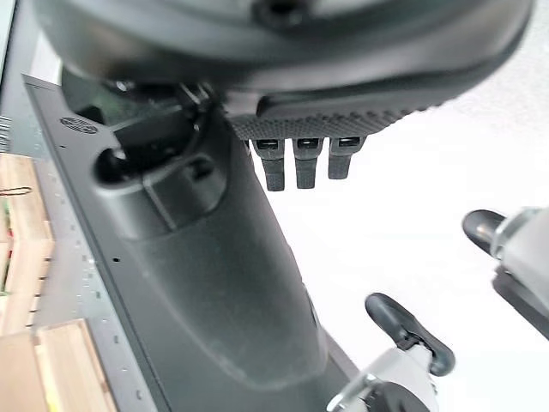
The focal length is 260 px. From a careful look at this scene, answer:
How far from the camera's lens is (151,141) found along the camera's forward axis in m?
0.05

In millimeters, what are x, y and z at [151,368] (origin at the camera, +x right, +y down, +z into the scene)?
(-180, 230, 384)

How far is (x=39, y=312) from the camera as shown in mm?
647

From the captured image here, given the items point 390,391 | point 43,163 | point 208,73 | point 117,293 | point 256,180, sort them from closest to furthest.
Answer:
1. point 208,73
2. point 256,180
3. point 390,391
4. point 117,293
5. point 43,163

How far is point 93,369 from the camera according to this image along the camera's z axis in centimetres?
37.4

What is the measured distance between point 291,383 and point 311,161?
0.11 meters

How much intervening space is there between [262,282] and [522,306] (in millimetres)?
324

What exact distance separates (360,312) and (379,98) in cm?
62.4

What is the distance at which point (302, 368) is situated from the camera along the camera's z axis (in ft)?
0.26

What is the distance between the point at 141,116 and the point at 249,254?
0.127ft

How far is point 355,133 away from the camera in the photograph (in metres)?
0.08

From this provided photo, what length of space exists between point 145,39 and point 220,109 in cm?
2.0

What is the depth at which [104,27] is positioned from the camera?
1.57 inches

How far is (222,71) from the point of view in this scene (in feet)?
0.16

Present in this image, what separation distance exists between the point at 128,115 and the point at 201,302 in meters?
0.04

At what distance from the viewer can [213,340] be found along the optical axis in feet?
0.23

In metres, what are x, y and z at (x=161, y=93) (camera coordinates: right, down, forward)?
(-0.022, -0.024, 0.052)

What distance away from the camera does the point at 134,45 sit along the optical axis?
4.2cm

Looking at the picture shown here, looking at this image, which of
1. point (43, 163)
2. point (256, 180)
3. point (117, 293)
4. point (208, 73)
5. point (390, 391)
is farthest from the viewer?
point (43, 163)

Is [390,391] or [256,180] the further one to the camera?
[390,391]

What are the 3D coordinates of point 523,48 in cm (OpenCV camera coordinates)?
(44.2, -29.0, 44.2)

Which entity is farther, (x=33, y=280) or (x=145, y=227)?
(x=33, y=280)

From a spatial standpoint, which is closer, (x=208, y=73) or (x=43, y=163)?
(x=208, y=73)
